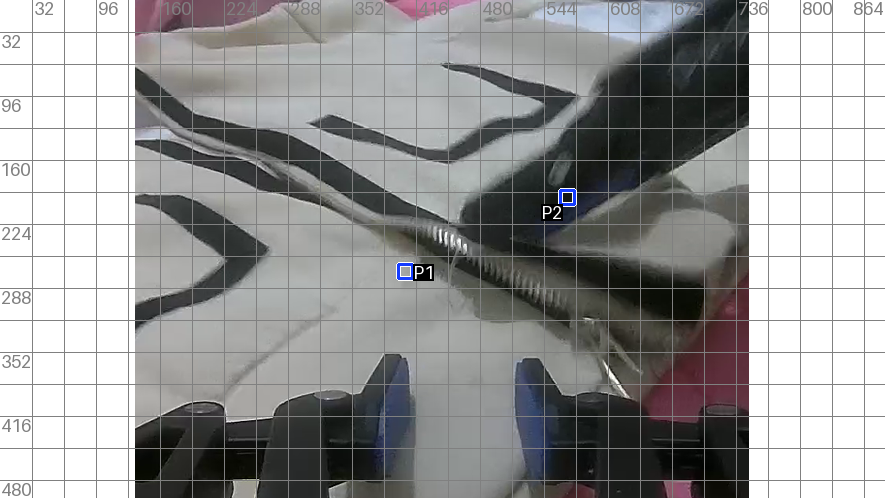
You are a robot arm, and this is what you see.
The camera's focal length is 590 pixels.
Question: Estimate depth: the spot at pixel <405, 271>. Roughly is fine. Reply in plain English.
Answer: 208 mm.

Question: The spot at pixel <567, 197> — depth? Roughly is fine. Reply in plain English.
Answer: I'd estimate 158 mm.

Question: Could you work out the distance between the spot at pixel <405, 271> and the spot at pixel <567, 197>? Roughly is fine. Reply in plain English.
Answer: Just about 73 mm.

